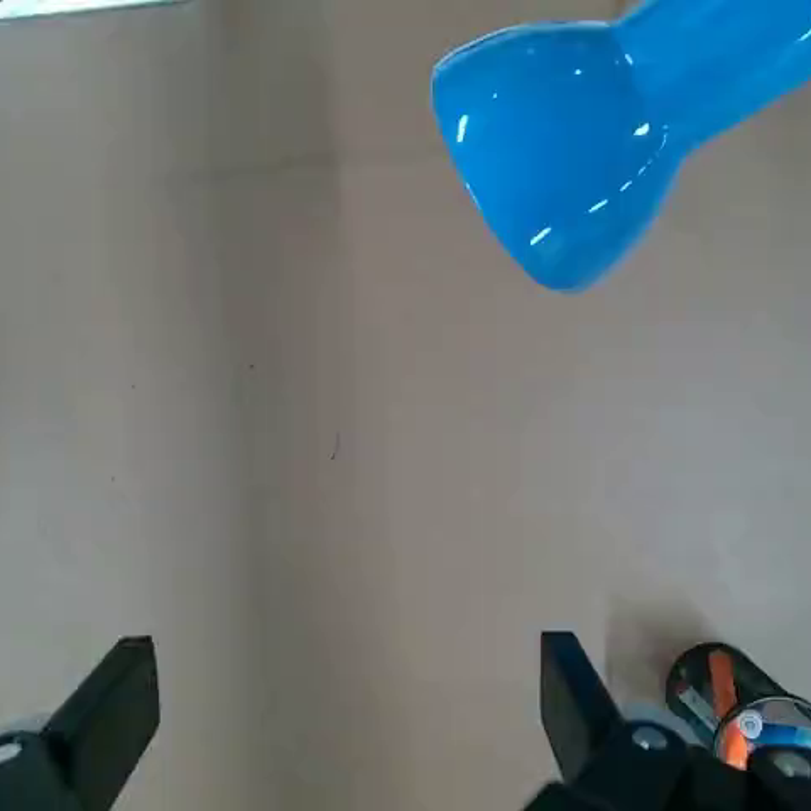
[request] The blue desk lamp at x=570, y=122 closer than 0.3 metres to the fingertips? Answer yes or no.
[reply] Yes
